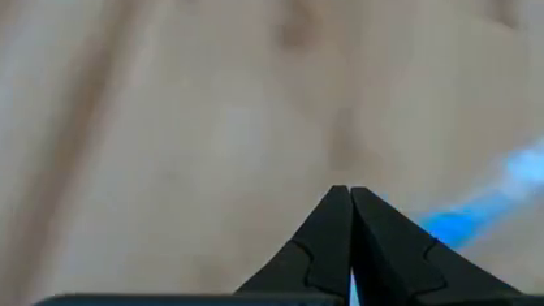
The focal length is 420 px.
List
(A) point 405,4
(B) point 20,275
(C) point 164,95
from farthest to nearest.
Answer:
(A) point 405,4 > (C) point 164,95 > (B) point 20,275

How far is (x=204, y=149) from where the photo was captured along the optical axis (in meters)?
0.170

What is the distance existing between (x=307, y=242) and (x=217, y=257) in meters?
0.093

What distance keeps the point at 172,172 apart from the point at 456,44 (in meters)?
0.149

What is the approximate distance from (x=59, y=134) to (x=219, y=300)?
149mm

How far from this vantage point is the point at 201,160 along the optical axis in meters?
0.169

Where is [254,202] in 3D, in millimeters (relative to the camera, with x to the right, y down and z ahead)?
(-6, 19, 167)

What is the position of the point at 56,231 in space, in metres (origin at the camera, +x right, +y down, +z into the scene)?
(-0.075, 0.027, 0.155)

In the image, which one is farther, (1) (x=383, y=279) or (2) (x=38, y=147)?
(2) (x=38, y=147)

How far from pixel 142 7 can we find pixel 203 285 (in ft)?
0.387

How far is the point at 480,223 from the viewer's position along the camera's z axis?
0.178 metres

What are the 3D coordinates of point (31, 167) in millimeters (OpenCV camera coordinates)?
(-86, 5, 159)

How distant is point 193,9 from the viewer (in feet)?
0.614

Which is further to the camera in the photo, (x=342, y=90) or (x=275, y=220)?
(x=342, y=90)

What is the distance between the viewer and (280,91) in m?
0.182

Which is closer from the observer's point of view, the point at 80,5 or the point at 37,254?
the point at 37,254

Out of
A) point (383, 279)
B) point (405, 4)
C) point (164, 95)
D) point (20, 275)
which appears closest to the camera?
point (383, 279)

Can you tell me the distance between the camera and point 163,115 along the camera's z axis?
6.77 inches

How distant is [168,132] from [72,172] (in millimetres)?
37

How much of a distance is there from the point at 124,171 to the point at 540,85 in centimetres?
20.2

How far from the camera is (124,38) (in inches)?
7.03

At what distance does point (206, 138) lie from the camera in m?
0.172

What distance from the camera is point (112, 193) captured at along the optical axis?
0.161 m
